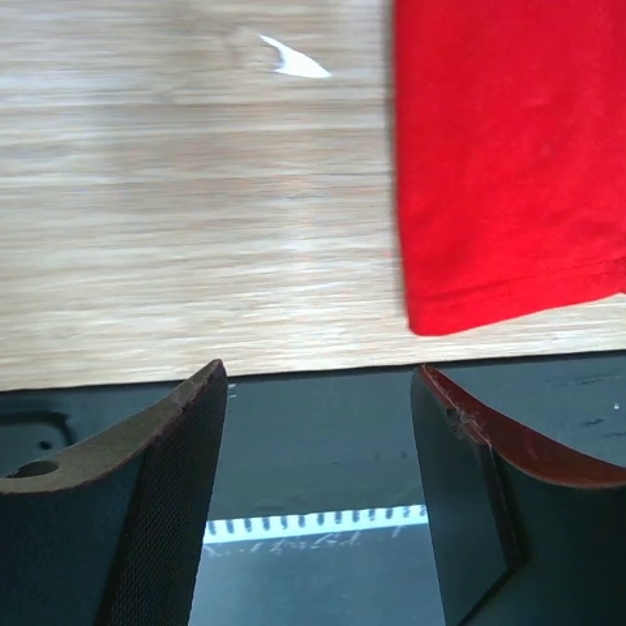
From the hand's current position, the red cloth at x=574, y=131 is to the right.
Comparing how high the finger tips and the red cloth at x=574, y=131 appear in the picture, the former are lower.
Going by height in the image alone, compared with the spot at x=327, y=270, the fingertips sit lower.
